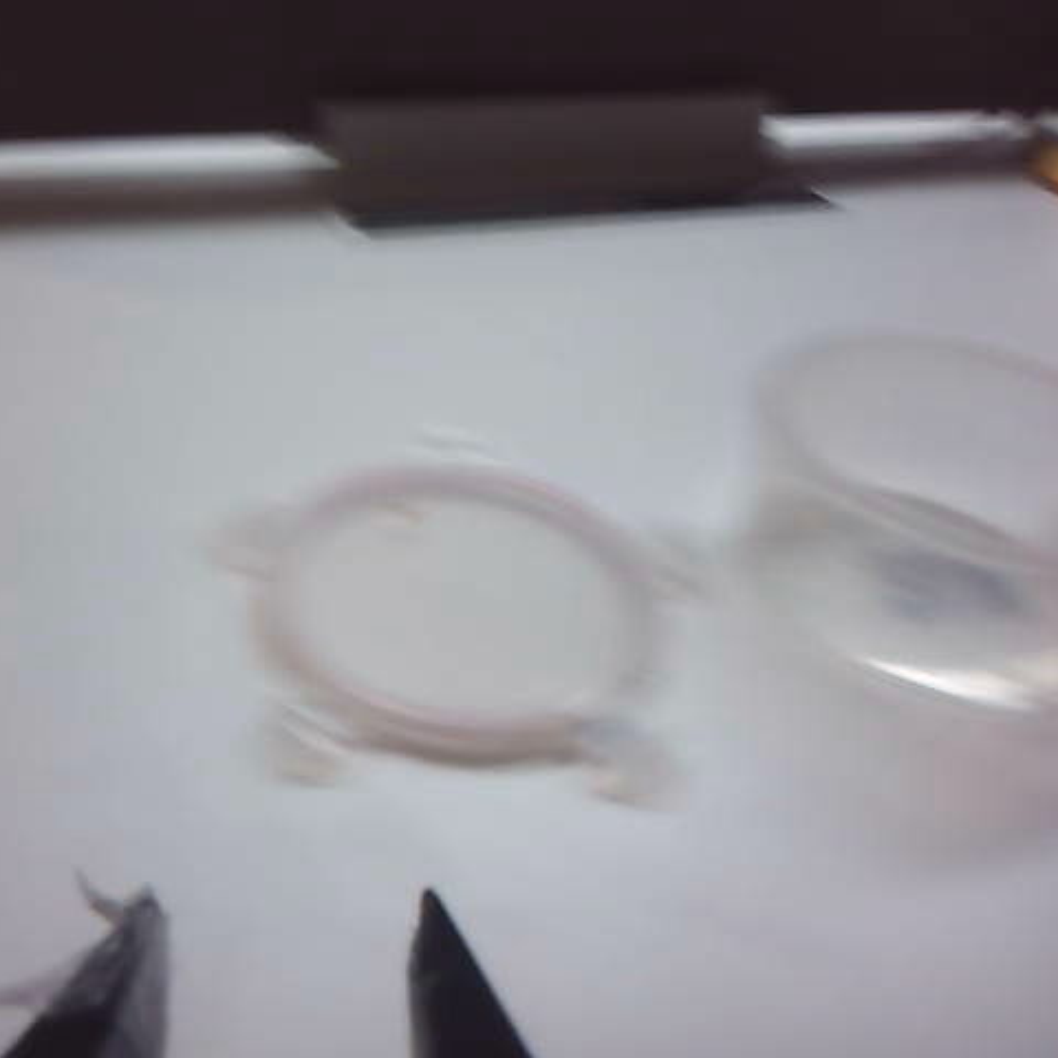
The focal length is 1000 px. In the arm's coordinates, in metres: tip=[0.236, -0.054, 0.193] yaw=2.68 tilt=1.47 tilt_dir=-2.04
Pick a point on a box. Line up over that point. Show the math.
Box: at (911, 554)
Where the gripper would land: below the picture
Gap right in the picture ≈ 0.239 m
Gap up in the picture ≈ 0.293 m
Picture right, in the arm's axes = (cos(yaw), sin(yaw)) = (cos(2.68), sin(2.68)) = (-0.895, 0.445)
Picture up, in the arm's axes = (-sin(yaw), cos(yaw)) = (-0.445, -0.895)
Move = gap right × picture right + gap up × picture up = 0.239 × (-0.895, 0.445) + 0.293 × (-0.445, -0.895) = (-0.344, -0.156) m
Goal = tip + move = (0.236, -0.054) + (-0.344, -0.156) = (-0.108, -0.210) m
Length of the move = √((-0.344)² + (-0.156)²) = 0.378 m
Lined up already (within 0.02 m)? 0.378 ≥ 0.02, so no
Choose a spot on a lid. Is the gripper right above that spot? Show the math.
Lid: at (448, 640)
Where the gripper would land: below the picture
Gap right in the picture ≈ 0.038 m
Gap up in the picture ≈ 0.227 m
Picture right, in the arm's axes = (cos(yaw), sin(yaw)) = (cos(2.68), sin(2.68)) = (-0.895, 0.445)
Picture up, in the arm's axes = (-sin(yaw), cos(yaw)) = (-0.445, -0.895)
Move = gap right × picture right + gap up × picture up = 0.038 × (-0.895, 0.445) + 0.227 × (-0.445, -0.895) = (-0.135, -0.186) m
Goal = tip + move = (0.236, -0.054) + (-0.135, -0.186) = (0.101, -0.240) m
Length of the move = √((-0.135)² + (-0.186)²) = 0.230 m
Lined up (within 0.02 m)? 0.230 ≥ 0.02, so no
